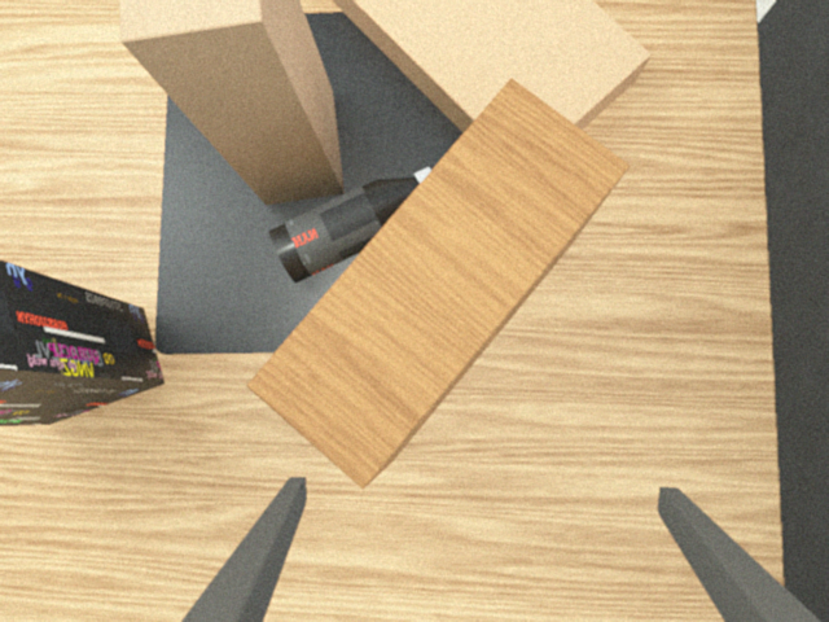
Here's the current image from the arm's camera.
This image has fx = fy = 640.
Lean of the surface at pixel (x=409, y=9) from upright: 90°
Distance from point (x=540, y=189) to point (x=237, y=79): 180 mm
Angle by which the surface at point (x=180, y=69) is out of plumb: 0°
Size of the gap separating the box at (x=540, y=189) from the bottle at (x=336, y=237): 19 mm
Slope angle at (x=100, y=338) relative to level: 90°
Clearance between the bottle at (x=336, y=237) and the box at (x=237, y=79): 11 mm
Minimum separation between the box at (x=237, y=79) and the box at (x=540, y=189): 94 mm
